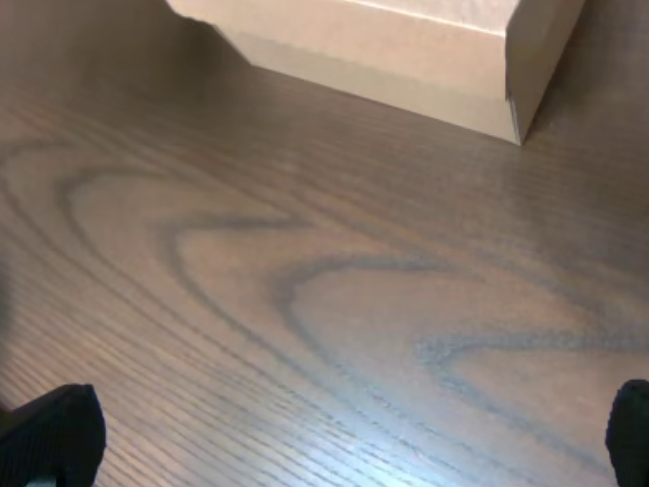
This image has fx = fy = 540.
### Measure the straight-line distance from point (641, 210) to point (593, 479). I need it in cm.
~12.6 centimetres

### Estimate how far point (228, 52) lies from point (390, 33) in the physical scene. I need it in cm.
~19.2 centimetres

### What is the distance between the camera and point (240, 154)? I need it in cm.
~35.1 centimetres

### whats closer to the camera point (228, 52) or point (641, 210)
point (641, 210)

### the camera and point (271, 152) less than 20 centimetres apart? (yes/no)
no

